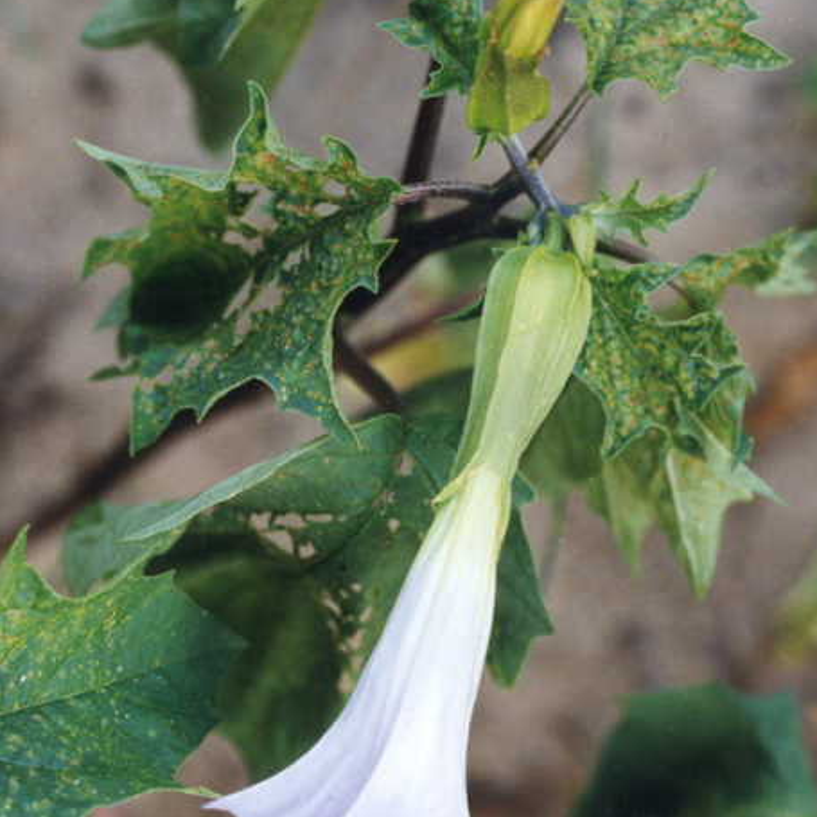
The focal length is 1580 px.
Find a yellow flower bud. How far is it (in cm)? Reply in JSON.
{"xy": [532, 6], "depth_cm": 18.6}
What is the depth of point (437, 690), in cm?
18.2
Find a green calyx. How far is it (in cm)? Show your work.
Pixel: (521, 356)
Edge pixels: (446, 498), (559, 252)
Span in pixels = √((559 - 446)² + (498 - 252)²) = 271 px
Real span ≈ 3.3 cm
Depth = focal length × real span / span in pixels = 1580 × 3.3 / 271 = 19.2 cm
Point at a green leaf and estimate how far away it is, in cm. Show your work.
Pixel: (311, 571)
Edge pixels: (74, 589), (527, 539)
Span in pixels = √((527 - 74)² + (589 - 539)²) = 456 px
Real span ≈ 6.5 cm
Depth = focal length × real span / span in pixels = 1580 × 6.5 / 456 = 22.5 cm
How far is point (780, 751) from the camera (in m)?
0.31
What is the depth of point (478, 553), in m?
0.19
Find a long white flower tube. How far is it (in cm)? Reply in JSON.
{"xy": [439, 623], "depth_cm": 18.5}
